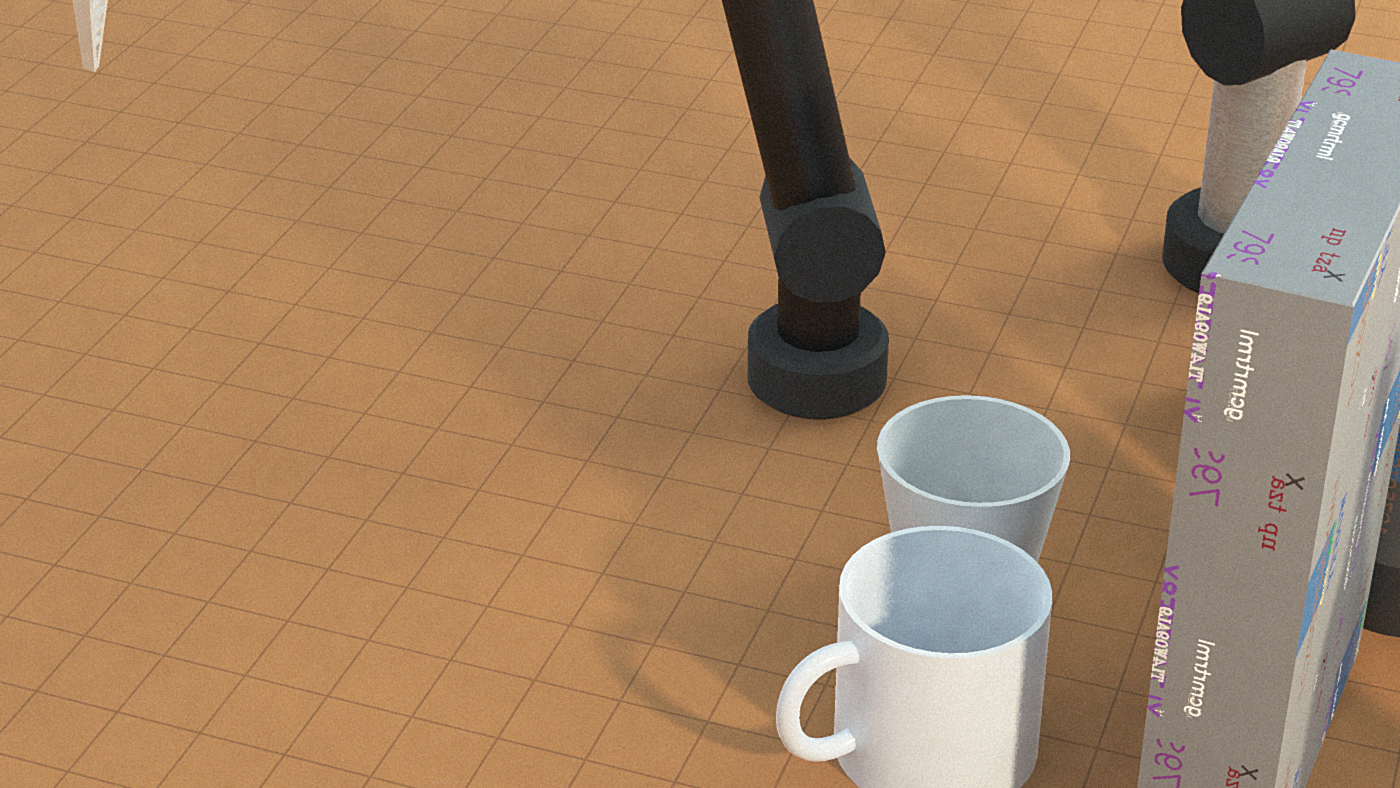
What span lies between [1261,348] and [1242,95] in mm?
521

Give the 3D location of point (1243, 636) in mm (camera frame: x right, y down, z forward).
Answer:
(209, 93, 1000)

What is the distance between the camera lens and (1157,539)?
50.87 inches

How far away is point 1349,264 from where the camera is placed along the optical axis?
36.55 inches

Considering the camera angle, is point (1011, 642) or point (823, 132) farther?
point (823, 132)

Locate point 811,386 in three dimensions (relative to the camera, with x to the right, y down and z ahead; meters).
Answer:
(0.058, -0.004, 1.363)

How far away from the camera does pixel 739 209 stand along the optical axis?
1.56 m

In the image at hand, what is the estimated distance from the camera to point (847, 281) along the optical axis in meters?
1.34

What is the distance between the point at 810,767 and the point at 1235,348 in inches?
12.55

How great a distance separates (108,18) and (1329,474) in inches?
42.49

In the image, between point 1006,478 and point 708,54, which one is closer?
point 1006,478

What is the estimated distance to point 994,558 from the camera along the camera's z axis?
45.35 inches

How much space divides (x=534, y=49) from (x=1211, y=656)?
858 mm

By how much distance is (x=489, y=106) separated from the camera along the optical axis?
5.488ft

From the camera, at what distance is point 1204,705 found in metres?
1.02

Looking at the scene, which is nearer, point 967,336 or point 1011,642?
point 1011,642

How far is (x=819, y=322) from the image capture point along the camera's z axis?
1.36 metres
